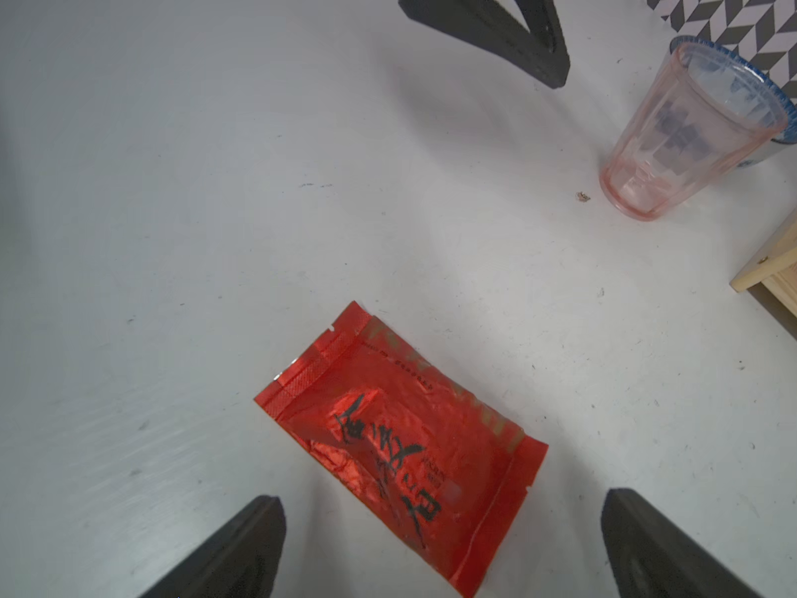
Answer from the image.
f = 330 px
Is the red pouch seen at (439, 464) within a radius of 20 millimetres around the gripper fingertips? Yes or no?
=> No.
